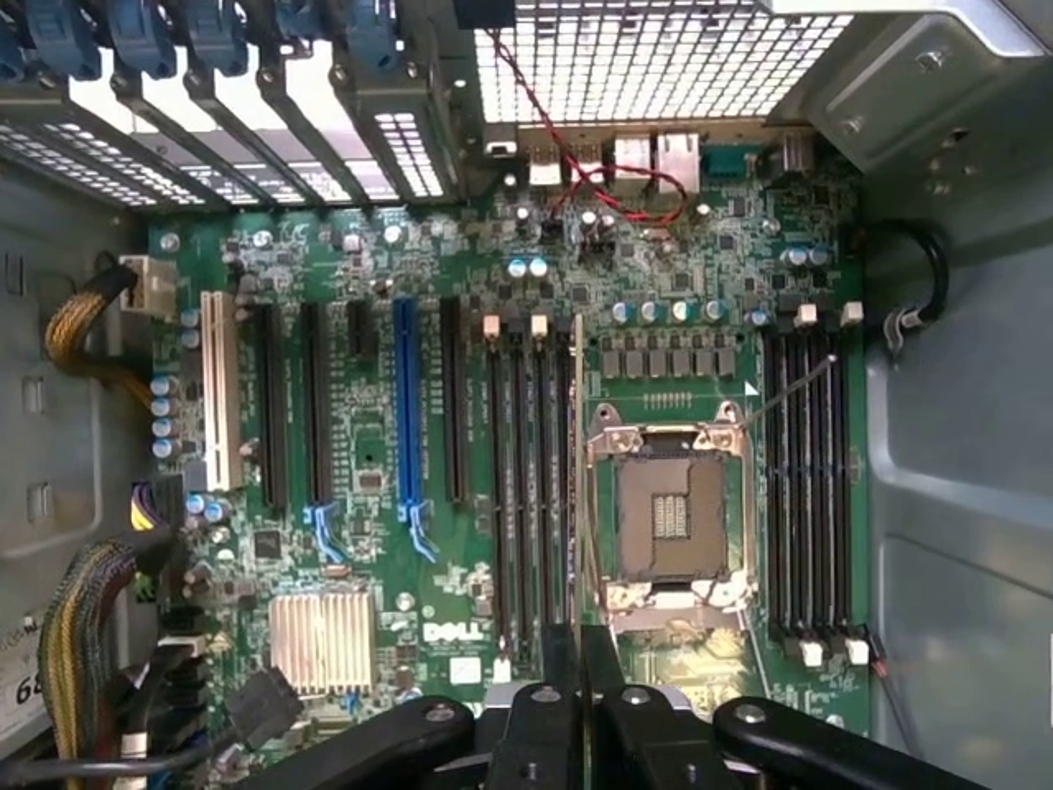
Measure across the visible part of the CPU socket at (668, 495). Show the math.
Actual span ≈ 8.6 cm
Endpoints: (668, 424), (670, 617)
Span in the image = sqrt((670 - 668)^2 + (617 - 424)^2) = 193 px
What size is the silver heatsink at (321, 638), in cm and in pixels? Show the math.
Actual span ≈ 4.6 cm
Endpoints: (318, 590), (325, 693)
Span in the image = sqrt((325 - 318)^2 + (693 - 590)^2) = 103 px
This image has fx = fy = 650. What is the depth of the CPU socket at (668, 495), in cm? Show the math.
Distance from the camera = focal length * actual span / span in the image = 650 * 8.6 / 193 = 29.0 cm
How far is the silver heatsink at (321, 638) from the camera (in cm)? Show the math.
Distance from the camera = focal length * actual span / span in the image = 650 * 4.6 / 103 = 29.0 cm
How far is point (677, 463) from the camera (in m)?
0.292
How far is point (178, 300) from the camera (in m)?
0.290
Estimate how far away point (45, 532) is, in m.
0.233
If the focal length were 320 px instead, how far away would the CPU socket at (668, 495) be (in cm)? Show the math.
Distance from the camera = focal length * actual span / span in the image = 320 * 8.6 / 193 = 14.3 cm
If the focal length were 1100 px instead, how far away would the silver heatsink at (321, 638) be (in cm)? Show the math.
Distance from the camera = focal length * actual span / span in the image = 1100 * 4.6 / 103 = 49.1 cm
